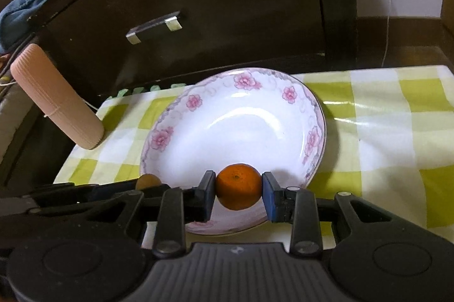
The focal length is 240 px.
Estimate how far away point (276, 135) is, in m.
0.227
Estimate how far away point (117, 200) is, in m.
0.083
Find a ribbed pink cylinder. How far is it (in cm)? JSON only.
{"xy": [56, 99], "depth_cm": 25.4}
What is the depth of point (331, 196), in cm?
17.7
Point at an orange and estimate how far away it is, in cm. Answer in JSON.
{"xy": [239, 186], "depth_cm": 13.2}
